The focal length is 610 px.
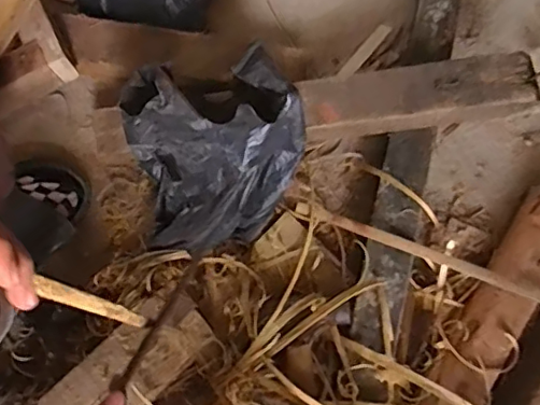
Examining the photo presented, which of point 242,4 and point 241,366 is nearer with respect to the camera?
point 241,366

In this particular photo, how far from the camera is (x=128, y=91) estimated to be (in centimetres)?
66.1

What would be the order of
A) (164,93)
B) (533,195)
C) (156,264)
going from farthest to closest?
(533,195) → (156,264) → (164,93)

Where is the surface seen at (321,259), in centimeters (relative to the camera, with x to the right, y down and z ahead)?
(5.6, 6.4, 72.2)

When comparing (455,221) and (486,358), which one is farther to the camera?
(455,221)

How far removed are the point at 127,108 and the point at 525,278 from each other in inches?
19.48

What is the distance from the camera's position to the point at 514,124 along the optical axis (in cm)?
83.5

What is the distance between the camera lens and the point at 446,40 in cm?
80.0

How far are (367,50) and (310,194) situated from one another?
230 millimetres

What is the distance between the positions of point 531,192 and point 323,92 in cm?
28.8

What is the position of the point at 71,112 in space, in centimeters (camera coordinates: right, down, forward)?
(-27.2, -12.3, 80.0)

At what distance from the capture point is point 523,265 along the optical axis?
29.26 inches

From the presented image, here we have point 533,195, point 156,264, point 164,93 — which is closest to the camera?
point 164,93

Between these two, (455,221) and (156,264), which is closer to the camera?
(156,264)

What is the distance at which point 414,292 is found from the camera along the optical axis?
74.1 centimetres

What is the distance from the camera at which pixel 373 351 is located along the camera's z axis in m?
0.675

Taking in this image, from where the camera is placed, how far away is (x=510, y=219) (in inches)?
31.09

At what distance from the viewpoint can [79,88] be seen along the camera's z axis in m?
0.791

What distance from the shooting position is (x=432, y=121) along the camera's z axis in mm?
739

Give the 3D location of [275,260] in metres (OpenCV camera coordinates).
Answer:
(0.004, 0.068, 0.735)

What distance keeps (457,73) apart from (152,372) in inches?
18.93

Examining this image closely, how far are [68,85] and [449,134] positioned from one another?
1.668 ft

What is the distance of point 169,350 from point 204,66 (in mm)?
364
